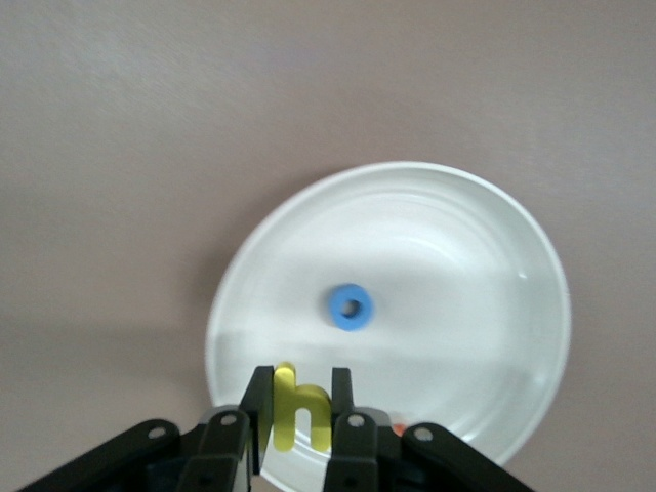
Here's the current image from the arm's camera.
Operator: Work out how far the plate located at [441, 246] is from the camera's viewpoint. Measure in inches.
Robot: 8.9
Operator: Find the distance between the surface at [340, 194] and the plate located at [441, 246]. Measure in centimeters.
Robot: 6.7
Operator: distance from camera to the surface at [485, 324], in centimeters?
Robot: 23.8
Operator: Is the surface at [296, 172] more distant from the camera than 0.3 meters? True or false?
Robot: false
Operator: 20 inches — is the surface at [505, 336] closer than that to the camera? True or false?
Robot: true
